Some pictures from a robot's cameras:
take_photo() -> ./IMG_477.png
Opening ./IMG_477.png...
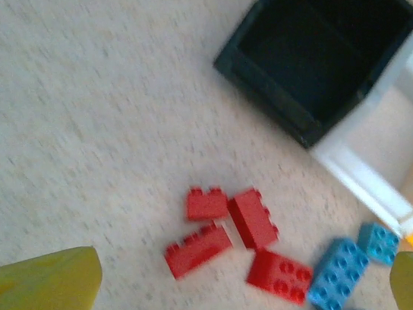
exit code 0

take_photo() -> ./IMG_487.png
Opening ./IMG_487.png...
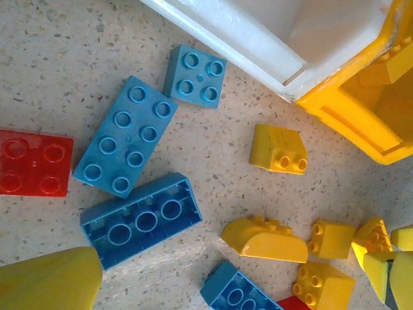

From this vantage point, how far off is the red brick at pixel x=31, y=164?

The red brick at pixel x=31, y=164 sits about 5.7 inches away.

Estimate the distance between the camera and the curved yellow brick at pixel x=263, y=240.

About 8.1 inches.

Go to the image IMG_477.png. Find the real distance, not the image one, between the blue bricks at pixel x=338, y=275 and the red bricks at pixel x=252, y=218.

Close to 3.7 inches.

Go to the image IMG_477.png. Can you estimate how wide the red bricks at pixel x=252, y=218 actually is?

1.2 inches or so.

